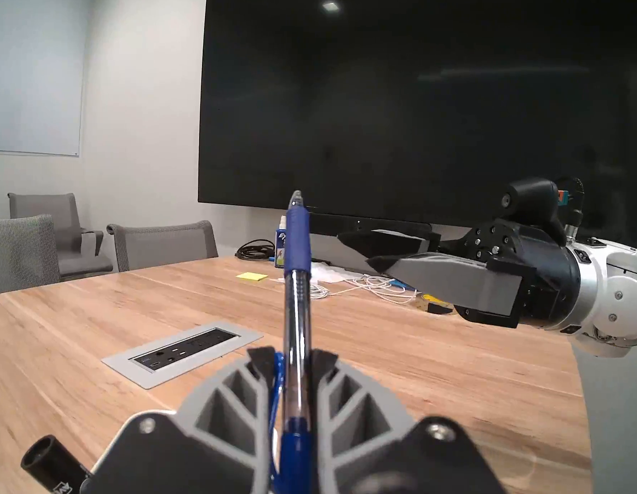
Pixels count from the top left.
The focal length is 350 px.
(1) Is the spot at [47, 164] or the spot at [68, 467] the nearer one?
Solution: the spot at [68, 467]
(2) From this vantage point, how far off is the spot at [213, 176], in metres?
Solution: roughly 1.49 m
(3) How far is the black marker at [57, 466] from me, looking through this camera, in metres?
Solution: roughly 0.12 m
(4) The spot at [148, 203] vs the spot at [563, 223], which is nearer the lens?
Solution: the spot at [563, 223]
